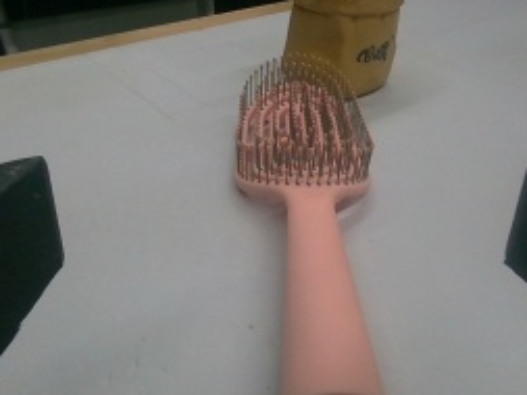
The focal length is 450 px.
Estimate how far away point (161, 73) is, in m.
0.364
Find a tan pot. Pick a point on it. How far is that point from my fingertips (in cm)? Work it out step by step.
Where the fingertips would meet: pixel (283, 183), depth ≈ 10.8 cm
Tan pot: pixel (344, 19), depth ≈ 29.0 cm
Ahead = object depth - fingertip depth = 29.0 - 10.8 = 18.2 cm
Right of the fingertips ≈ 4.8 cm
Down from the fingertips ≈ -11.3 cm
Total distance = sqrt(ahead^2 + right^2 + down^2) = sqrt(18.2^2 + 4.8^2 + (-11.3)^2) = 22.0 cm
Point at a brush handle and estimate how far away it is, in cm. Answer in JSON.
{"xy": [332, 385], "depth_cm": 11.8}
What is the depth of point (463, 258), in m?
0.199
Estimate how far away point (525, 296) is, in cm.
18.2
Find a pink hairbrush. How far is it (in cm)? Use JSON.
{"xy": [303, 136], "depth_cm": 23.3}
